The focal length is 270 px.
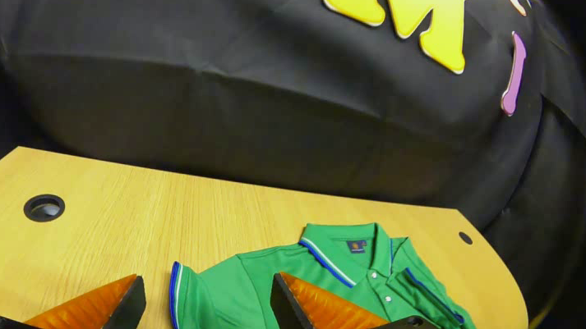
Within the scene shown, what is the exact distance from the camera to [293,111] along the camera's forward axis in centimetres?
37.5

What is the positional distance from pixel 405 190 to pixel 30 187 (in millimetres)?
668

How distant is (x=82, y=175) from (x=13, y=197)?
0.107 metres

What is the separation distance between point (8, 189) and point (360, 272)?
1.501ft

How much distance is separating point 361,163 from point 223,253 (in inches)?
11.85

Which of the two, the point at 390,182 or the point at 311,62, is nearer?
the point at 311,62

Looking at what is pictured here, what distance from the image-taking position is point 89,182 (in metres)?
0.263

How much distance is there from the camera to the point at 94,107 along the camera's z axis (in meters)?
0.277

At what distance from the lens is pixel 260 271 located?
0.833 ft

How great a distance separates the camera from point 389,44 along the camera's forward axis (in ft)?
1.211

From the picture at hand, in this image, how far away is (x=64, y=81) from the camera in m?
0.239

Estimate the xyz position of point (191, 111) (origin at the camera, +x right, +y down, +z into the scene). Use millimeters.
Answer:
(-135, -84, 331)

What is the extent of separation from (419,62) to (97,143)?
21.72 inches

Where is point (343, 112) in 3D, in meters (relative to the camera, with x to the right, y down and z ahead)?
(0.082, -0.089, 0.398)

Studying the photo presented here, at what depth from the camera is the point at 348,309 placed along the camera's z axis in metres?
0.108

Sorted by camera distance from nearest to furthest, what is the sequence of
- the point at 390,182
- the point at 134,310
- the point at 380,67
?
the point at 134,310 → the point at 380,67 → the point at 390,182

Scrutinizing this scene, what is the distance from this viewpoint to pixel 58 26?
0.651 ft

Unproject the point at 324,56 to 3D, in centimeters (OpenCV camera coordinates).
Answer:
(5.4, -17.3, 34.9)

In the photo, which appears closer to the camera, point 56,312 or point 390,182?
point 56,312

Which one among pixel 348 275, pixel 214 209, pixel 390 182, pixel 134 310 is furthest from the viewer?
pixel 390 182

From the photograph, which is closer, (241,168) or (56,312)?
(56,312)

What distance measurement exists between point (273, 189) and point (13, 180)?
392mm

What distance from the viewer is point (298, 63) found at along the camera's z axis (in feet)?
1.129
